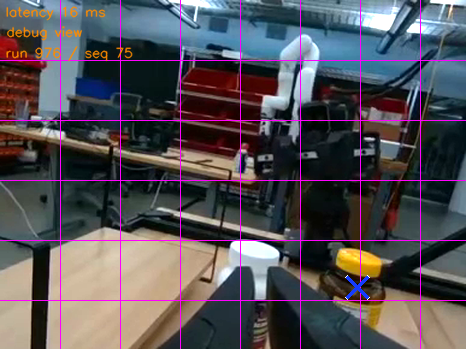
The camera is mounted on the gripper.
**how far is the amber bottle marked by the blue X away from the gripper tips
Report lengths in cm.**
34.0 cm

